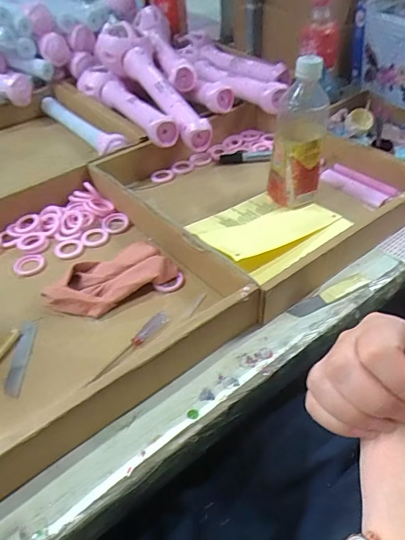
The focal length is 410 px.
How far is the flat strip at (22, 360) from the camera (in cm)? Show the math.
Edges: (30, 322), (9, 396)
Real size ≈ 8.2 cm
Apparent size = √((30 - 9)² + (396 - 322)²) = 77 px
Distance = focal length · real size / apparent size = 410 · 8.2 / 77 = 43.7 cm
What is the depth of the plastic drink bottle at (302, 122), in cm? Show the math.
Edges: (311, 54), (287, 207)
Real size ≈ 20.9 cm
Apparent size = √((311 - 287)² + (207 - 54)²) = 155 px
Distance = focal length · real size / apparent size = 410 · 20.9 / 155 = 55.3 cm
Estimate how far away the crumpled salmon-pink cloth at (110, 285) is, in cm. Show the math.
Edges: (52, 309), (162, 253)
Real size ≈ 14.7 cm
Apparent size = √((162 - 52)² + (309 - 253)²) = 123 px
Distance = focal length · real size / apparent size = 410 · 14.7 / 123 = 49.0 cm
